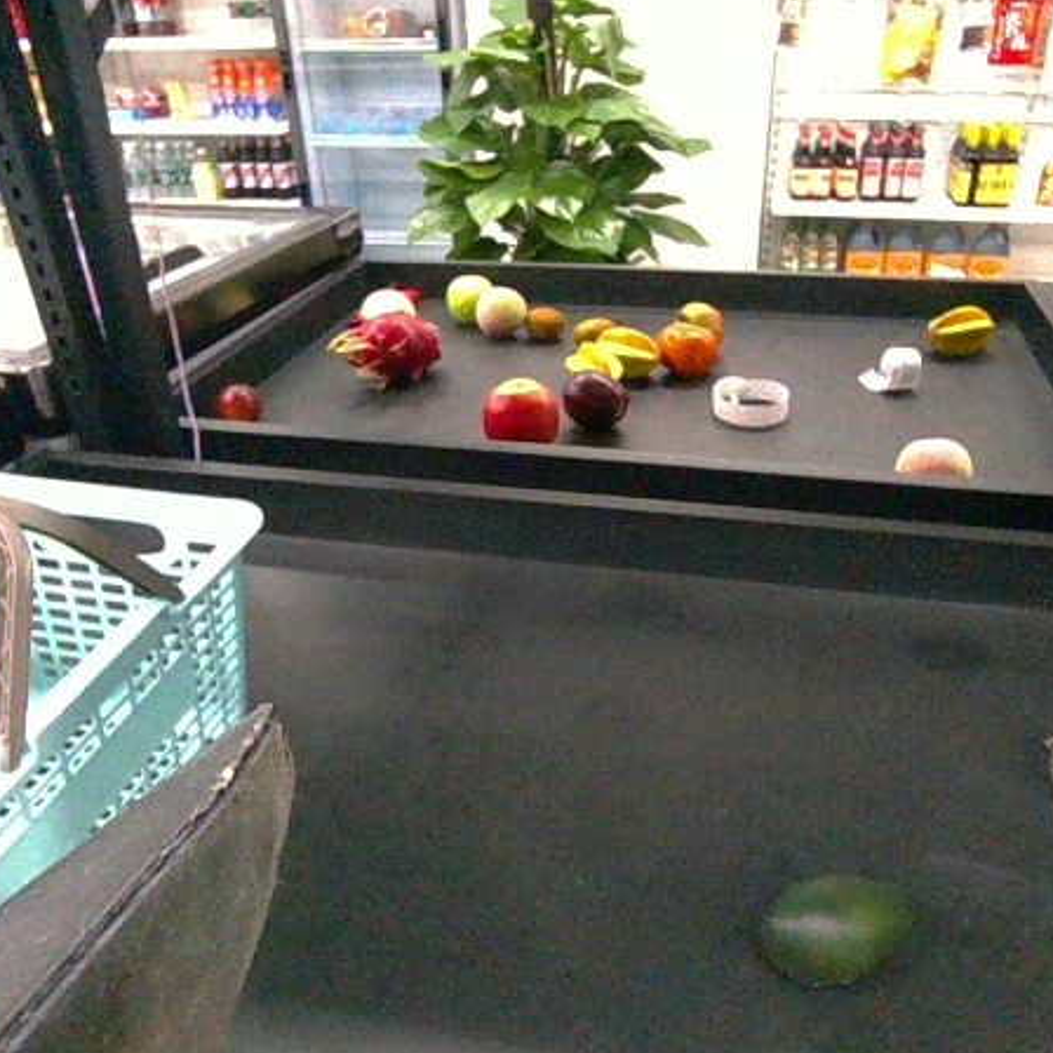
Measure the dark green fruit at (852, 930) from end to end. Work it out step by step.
Actual span ≈ 8.2 cm
Edge pixels: (760, 930), (906, 930)
Span in pixels = 906 - 760 = 146 px
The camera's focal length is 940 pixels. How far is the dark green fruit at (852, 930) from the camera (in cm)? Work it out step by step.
Depth = focal length · actual span / span in pixels = 940 · 8.2 / 146 = 52.8 cm
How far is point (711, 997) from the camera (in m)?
0.53
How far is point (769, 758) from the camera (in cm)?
68.3
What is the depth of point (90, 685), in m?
0.48
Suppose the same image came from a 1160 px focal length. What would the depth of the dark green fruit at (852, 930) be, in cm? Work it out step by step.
Depth = focal length · actual span / span in pixels = 1160 · 8.2 / 146 = 65.2 cm
